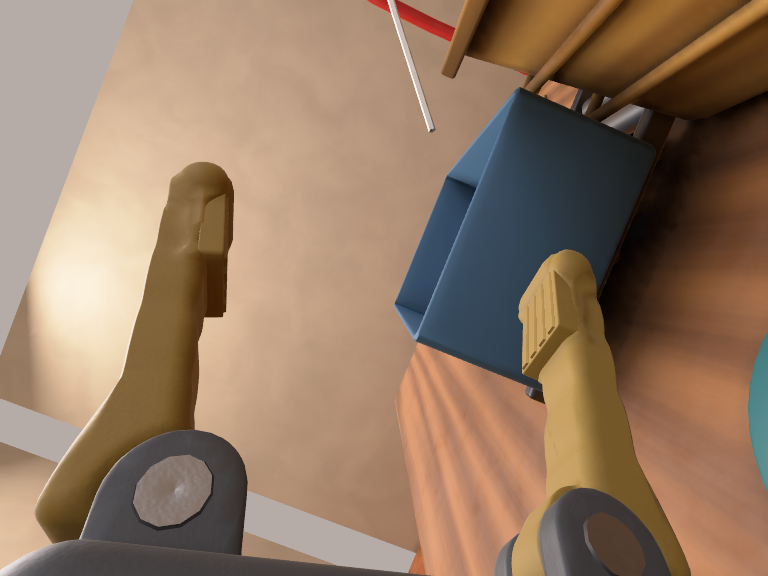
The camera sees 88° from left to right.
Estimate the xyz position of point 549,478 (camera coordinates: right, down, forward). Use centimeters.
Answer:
(3.6, 4.1, 8.7)

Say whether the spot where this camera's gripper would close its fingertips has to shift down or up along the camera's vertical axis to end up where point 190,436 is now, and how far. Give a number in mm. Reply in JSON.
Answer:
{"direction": "down", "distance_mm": 36}

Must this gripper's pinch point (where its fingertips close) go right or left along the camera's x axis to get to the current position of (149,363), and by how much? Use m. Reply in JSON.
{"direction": "left", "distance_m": 0.042}

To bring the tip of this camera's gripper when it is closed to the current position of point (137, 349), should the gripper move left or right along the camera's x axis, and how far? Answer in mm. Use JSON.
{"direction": "left", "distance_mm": 45}

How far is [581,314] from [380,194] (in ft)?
7.220

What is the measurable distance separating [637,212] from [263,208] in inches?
85.16

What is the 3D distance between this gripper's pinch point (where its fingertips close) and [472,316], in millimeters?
112

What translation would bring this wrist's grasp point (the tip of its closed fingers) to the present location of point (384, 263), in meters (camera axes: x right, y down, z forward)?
(0.001, -0.124, 2.131)

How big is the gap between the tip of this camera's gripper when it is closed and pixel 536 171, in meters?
0.136

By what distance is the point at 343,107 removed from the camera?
87.25 inches

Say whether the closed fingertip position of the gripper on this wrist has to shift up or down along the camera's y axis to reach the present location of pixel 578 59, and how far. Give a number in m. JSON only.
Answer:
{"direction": "up", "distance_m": 0.107}

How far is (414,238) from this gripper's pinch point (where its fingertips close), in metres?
2.152

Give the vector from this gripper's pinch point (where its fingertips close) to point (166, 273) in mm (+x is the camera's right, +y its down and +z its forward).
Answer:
(-48, 12, -50)

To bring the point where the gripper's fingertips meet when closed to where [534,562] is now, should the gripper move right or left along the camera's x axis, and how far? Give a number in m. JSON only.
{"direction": "right", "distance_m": 0.022}

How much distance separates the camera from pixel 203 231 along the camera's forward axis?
0.317 feet

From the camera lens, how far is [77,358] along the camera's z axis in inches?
88.06

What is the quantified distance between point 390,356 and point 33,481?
1973 mm

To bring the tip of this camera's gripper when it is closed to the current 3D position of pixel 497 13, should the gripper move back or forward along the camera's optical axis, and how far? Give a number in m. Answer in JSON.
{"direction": "forward", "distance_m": 0.063}

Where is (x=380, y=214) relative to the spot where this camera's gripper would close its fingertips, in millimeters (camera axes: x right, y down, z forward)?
(-22, -398, 2117)

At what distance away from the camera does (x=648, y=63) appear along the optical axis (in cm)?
20.0
